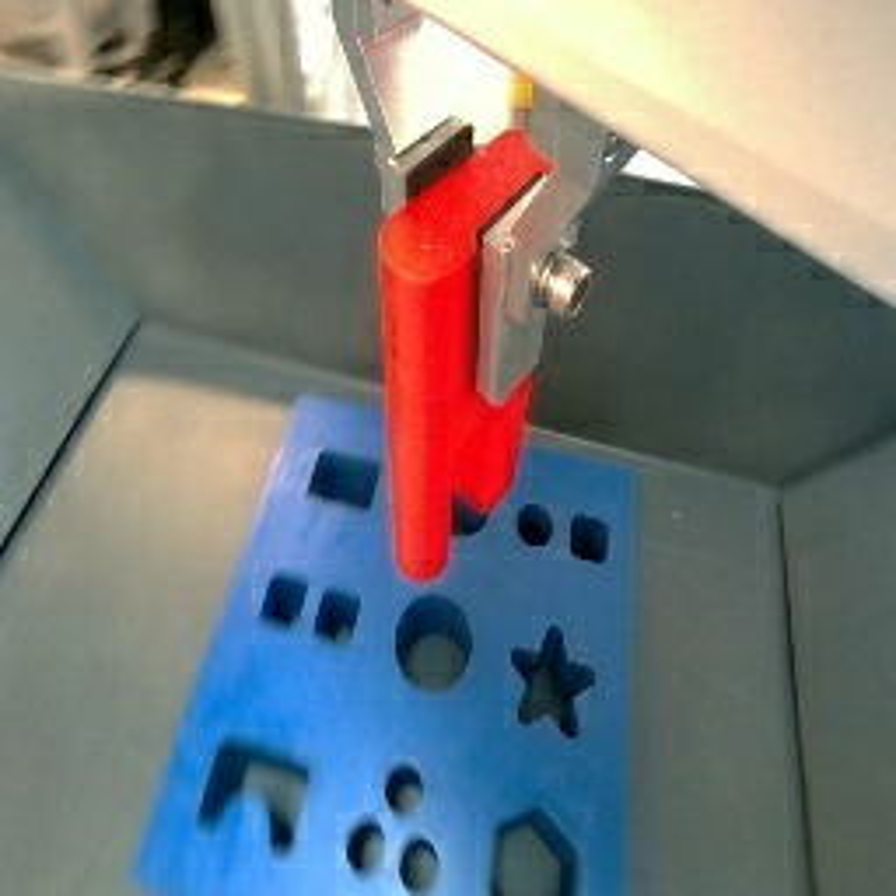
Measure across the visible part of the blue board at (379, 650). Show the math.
True span: about 23.0 cm
Edges: (210, 646), (627, 657)
Span in pixels = sqrt((627 - 210)^2 + (657 - 646)^2) = 417 px
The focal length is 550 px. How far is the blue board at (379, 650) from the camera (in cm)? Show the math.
Distance from the camera = focal length * true span / span in pixels = 550 * 23.0 / 417 = 30.3 cm
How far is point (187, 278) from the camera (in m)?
0.439
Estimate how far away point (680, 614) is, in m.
0.359
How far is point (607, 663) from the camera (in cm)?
29.6
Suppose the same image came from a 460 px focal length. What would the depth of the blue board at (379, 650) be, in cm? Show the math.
Distance from the camera = focal length * true span / span in pixels = 460 * 23.0 / 417 = 25.4 cm
